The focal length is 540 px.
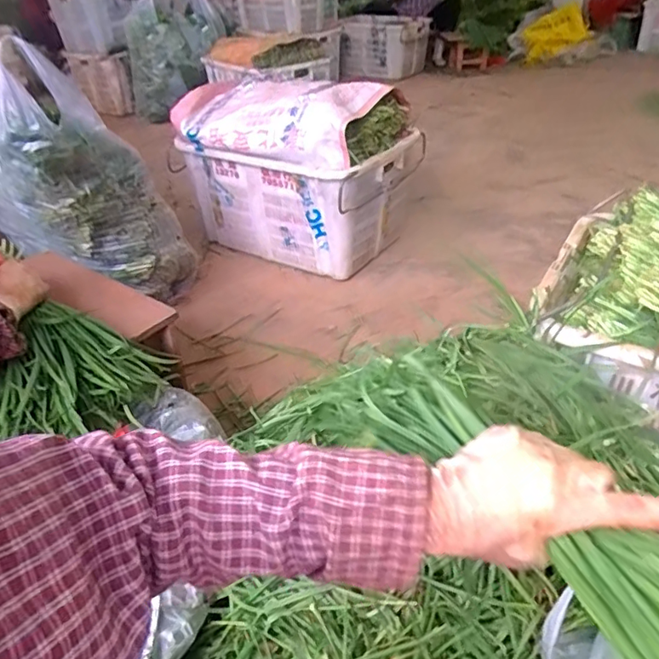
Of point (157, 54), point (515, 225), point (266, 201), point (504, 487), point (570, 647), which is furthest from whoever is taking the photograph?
point (157, 54)

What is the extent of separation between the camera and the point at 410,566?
0.33 metres

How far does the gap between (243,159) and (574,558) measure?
4.366 feet

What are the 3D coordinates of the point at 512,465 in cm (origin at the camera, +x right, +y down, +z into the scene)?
(10.9, 8.1, 31.9)

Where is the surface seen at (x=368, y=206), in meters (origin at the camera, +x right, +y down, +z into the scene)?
(0.107, -0.341, 1.491)

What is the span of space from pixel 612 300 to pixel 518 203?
1.22 metres

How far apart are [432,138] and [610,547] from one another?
2.65 metres

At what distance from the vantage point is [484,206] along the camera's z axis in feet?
6.24

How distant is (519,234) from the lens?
6.029 ft

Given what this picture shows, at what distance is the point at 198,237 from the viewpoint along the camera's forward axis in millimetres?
1855

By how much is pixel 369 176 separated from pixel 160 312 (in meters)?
0.67

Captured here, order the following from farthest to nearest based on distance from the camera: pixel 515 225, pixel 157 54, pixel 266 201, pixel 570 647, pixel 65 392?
pixel 157 54 > pixel 515 225 > pixel 266 201 > pixel 65 392 > pixel 570 647

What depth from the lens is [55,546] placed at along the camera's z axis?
26.2cm

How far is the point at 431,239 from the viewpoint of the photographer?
1.86 metres

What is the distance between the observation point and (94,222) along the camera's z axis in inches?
51.07

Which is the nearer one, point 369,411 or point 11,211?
point 369,411

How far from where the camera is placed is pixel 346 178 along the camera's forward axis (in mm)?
1346

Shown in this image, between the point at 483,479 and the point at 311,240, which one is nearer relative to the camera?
the point at 483,479

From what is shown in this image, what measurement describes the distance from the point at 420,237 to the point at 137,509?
5.415ft

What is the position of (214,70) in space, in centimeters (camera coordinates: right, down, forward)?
(-52.5, -117.9, 244.4)

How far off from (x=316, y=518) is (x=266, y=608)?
0.47 metres

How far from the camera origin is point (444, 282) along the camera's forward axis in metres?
1.58

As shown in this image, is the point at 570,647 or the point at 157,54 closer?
the point at 570,647
